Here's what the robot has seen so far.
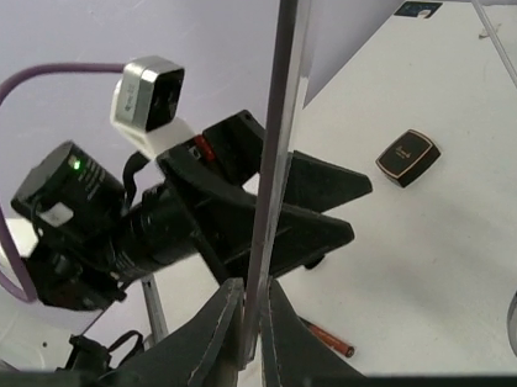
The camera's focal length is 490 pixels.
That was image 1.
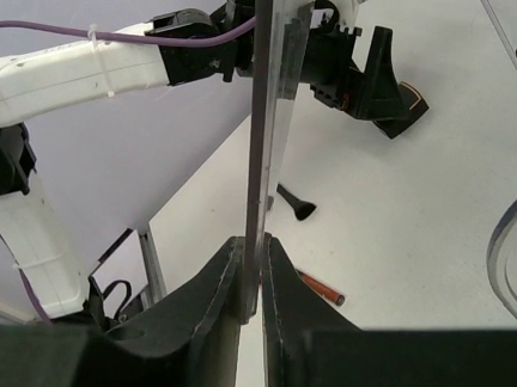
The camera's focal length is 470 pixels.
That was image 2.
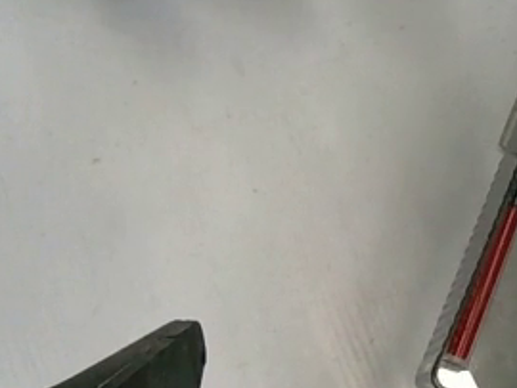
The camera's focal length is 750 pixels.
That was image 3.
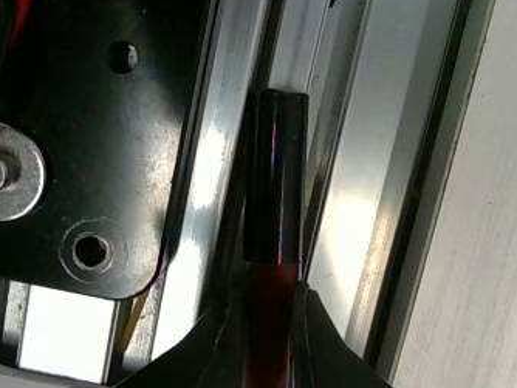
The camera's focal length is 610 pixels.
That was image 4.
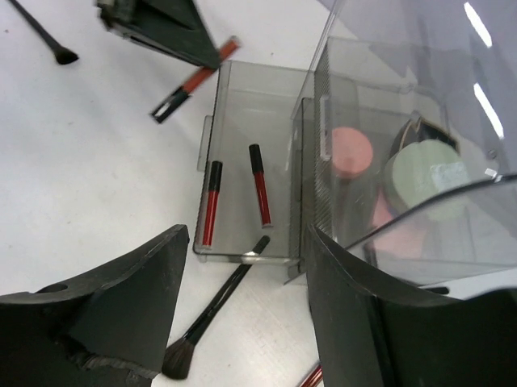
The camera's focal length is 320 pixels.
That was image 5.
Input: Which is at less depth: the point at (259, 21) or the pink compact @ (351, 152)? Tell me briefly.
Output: The pink compact @ (351, 152), by the look of it.
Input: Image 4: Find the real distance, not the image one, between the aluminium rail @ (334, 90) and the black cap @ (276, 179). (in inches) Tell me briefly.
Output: About 1.0 inches apart.
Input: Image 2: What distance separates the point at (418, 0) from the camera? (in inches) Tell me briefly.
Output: I'd estimate 29.0 inches.
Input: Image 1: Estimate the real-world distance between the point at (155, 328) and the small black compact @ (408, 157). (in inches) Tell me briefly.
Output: The distance is about 19.1 inches.
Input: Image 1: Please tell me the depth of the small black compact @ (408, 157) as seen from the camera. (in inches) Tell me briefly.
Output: Depth: 23.5 inches.
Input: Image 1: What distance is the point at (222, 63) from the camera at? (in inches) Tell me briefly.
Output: About 34.5 inches from the camera.
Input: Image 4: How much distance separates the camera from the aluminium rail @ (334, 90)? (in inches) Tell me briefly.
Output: Somewhere near 5.3 inches.
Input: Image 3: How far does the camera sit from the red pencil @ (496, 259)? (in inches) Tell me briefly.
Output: Roughly 10.8 inches from the viewpoint.
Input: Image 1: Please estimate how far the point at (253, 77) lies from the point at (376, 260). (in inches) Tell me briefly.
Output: ~18.8 inches
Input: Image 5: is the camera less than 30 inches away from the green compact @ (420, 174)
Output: yes
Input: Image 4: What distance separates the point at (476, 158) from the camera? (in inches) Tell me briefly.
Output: Looks like 5.1 inches.
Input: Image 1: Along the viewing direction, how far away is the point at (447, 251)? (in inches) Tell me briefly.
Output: It's 19.4 inches away.
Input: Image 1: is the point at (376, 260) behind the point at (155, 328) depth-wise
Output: no
